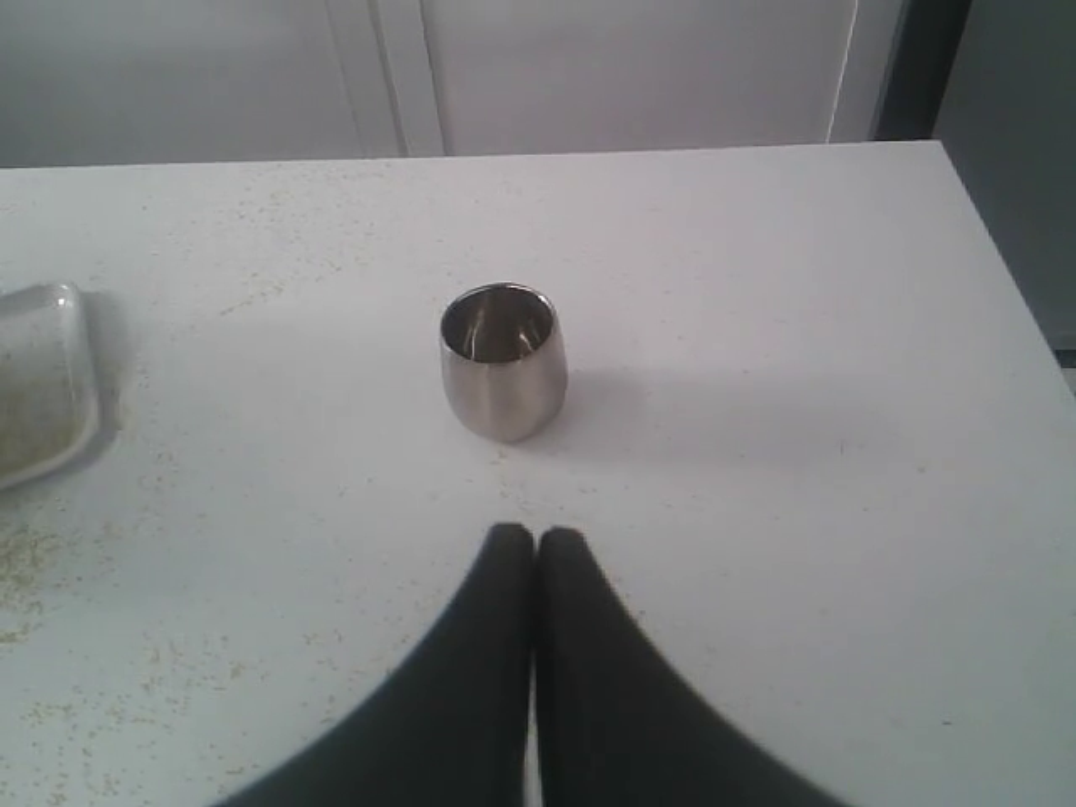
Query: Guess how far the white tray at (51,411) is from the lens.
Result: Around 54.9 cm.
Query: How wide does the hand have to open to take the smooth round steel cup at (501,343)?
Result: About 7.2 cm across.
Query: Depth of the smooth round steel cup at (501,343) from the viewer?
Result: Somewhere near 50.3 cm.
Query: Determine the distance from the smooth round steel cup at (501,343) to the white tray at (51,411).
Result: The distance is about 30.4 cm.
